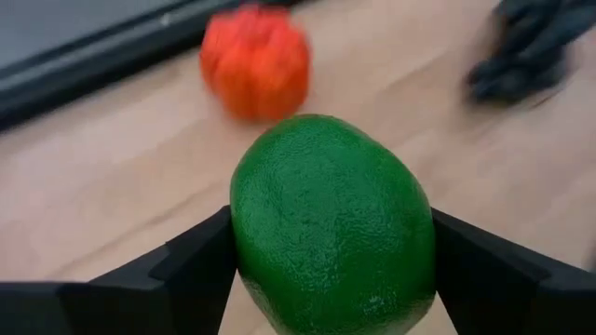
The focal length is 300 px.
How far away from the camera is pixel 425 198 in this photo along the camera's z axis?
0.093 meters

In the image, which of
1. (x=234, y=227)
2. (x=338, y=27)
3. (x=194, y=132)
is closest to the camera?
(x=234, y=227)

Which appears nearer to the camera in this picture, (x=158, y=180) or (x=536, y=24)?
(x=158, y=180)

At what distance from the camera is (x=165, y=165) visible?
0.206m

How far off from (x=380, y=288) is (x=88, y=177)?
205 mm

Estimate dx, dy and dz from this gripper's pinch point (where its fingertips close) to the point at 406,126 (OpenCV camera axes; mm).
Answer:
(71, -53, 120)

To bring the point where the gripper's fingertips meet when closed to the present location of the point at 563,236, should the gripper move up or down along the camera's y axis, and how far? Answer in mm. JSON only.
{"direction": "down", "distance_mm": 26}

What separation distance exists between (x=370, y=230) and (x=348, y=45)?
22.1 cm

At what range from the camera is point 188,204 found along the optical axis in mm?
196

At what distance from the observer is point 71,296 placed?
1.50 inches

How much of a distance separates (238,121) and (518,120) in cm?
22.0

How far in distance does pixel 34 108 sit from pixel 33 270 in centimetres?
11.2

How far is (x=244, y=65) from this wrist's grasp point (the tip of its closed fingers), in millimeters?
117

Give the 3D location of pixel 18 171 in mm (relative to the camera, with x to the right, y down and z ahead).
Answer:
(-187, 1, 198)

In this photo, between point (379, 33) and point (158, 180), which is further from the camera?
point (379, 33)

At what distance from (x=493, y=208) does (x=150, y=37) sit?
0.917ft

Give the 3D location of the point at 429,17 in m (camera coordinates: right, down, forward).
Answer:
(0.121, -0.144, 0.280)

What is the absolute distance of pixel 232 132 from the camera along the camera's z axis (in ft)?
0.718

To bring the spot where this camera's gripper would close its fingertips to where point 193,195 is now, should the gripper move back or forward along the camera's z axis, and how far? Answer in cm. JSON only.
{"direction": "forward", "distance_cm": 8.9}

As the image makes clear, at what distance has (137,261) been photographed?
0.066m

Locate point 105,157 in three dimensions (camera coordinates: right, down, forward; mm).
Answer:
(-134, -9, 206)

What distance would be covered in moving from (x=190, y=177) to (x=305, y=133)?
0.134 m

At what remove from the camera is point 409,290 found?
0.079 m

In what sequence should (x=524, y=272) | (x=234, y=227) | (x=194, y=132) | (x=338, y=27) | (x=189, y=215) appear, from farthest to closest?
1. (x=338, y=27)
2. (x=194, y=132)
3. (x=189, y=215)
4. (x=234, y=227)
5. (x=524, y=272)

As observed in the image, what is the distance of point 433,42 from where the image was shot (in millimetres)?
268

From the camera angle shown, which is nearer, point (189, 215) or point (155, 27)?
point (189, 215)

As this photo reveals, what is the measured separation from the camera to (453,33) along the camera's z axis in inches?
10.79
